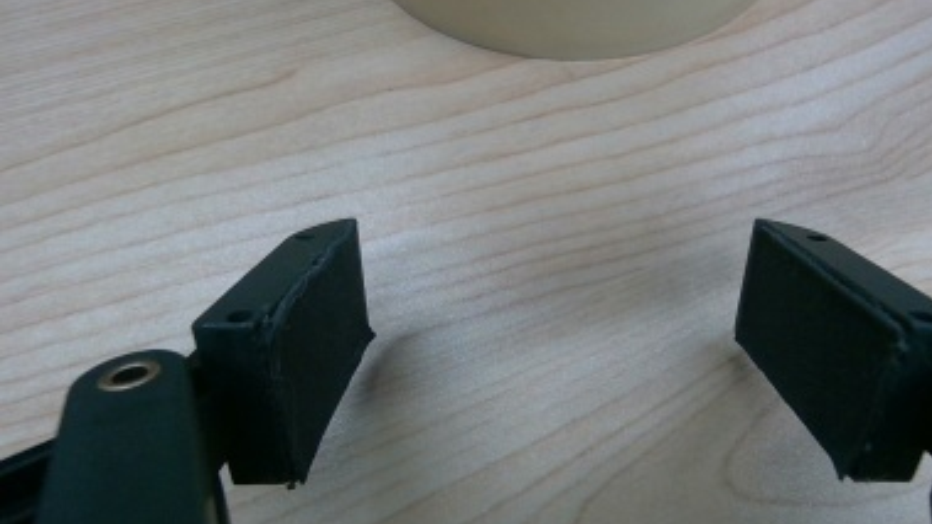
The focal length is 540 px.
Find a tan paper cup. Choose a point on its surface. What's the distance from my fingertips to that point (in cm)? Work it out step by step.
Where the fingertips would meet: pixel (545, 250), depth ≈ 10.8 cm
Tan paper cup: pixel (542, 18), depth ≈ 13.3 cm
Ahead = object depth − fingertip depth = 13.3 − 10.8 = 2.5 cm
Right of the fingertips ≈ 0.0 cm
Down from the fingertips ≈ -5.9 cm
Straight-line distance = √(ahead² + right² + down²) = √(2.5² + 0.0² + (-5.9)²) = 6.4 cm
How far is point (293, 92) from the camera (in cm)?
13.9
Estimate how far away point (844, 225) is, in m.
0.118
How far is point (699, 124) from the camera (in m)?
0.132
